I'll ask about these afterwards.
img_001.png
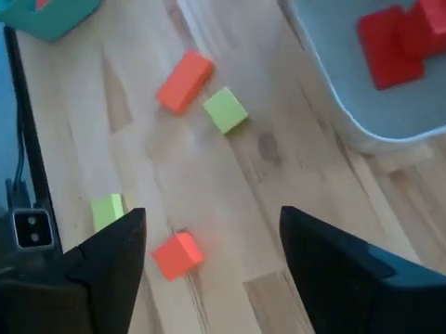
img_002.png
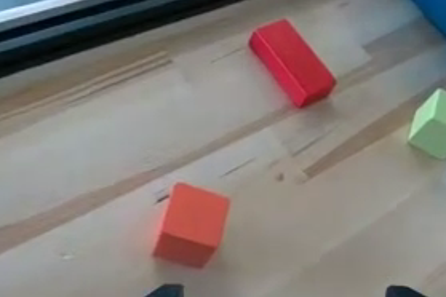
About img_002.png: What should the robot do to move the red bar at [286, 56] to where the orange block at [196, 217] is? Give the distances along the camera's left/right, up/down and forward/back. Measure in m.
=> left by 0.052; down by 0.109; back by 0.090
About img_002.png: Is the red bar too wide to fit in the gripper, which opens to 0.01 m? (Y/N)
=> Y
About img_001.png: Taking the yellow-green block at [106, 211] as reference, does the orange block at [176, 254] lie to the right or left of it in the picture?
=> right
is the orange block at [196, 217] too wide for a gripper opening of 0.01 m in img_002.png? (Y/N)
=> Y
